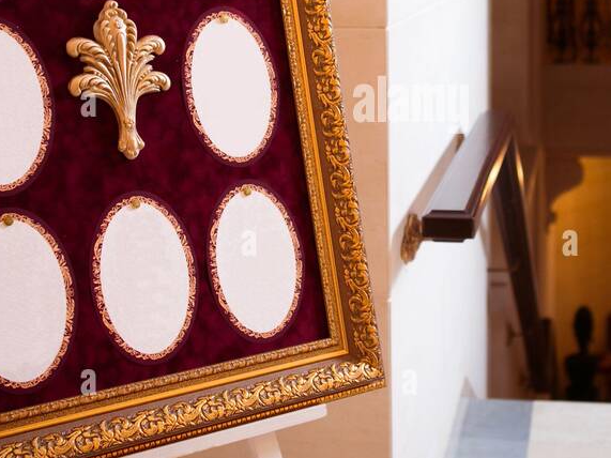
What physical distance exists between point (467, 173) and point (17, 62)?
5.21 ft

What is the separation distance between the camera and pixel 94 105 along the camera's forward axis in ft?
5.56

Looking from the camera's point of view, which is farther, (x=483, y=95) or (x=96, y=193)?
(x=483, y=95)

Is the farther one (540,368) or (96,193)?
(540,368)

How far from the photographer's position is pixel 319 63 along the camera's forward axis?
187cm

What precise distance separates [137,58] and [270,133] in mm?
247

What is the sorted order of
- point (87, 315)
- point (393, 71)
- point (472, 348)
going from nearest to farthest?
point (87, 315), point (393, 71), point (472, 348)

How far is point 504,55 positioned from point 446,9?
458 cm

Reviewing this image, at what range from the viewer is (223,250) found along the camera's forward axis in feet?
5.91

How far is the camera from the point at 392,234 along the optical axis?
2447mm

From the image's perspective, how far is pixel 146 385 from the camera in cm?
170

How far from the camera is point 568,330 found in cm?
1320

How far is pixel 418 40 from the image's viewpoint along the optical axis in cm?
276

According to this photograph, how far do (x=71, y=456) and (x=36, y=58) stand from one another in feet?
1.72

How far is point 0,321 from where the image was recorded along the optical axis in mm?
1613

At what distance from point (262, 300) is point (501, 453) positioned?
190 cm

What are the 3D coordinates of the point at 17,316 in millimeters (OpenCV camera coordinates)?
(-371, 112, 1627)

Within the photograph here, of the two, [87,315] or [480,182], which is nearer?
[87,315]

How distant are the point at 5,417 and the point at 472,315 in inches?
118

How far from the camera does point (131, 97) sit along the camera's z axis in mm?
1705

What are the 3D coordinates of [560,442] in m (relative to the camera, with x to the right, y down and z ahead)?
(0.75, 0.63, 3.57)

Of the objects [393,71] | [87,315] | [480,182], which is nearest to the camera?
[87,315]

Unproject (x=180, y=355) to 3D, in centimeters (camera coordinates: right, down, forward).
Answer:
(-17, 18, 174)
